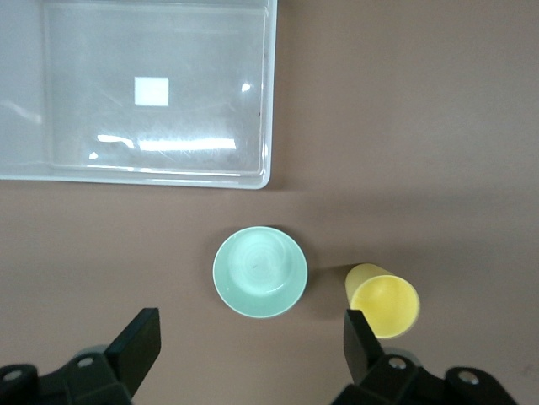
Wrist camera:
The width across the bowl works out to 12.5 cm.
